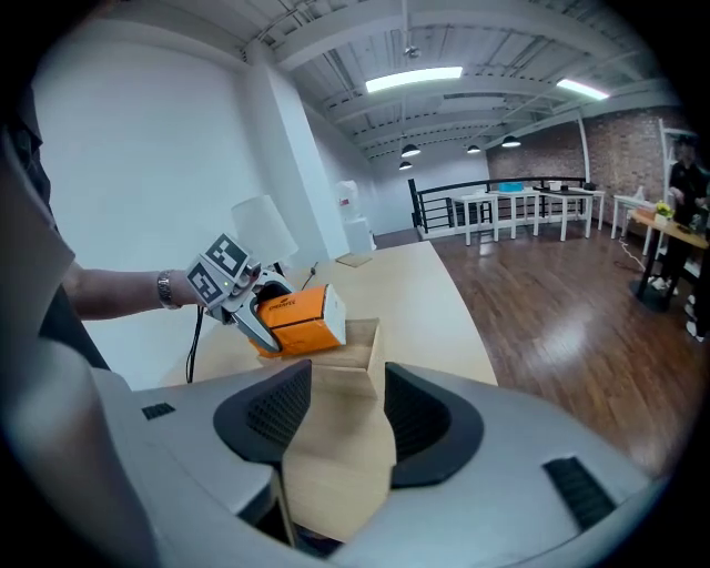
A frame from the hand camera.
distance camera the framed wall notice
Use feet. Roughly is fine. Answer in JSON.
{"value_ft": null}

Depth to the spot at [470, 234], please. Use feet. Roughly is fine. Answer in JSON.
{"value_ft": 9}

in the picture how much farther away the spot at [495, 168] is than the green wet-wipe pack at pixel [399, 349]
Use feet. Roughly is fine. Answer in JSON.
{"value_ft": null}

Could you estimate how far the open wooden box is from the camera? Use feet. Roughly is fine. Answer in JSON.
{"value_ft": 1}

